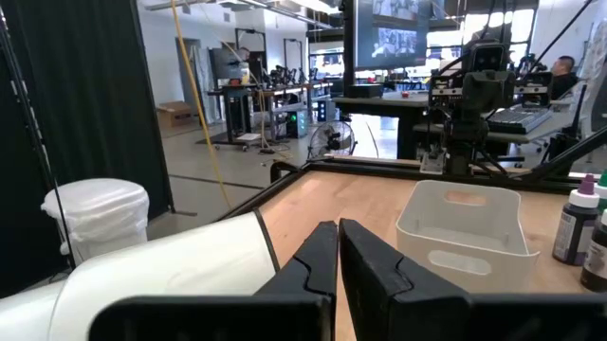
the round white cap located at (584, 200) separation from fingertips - 423 millimeters
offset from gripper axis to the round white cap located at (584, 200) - 330 millimeters right / 102 millimeters down
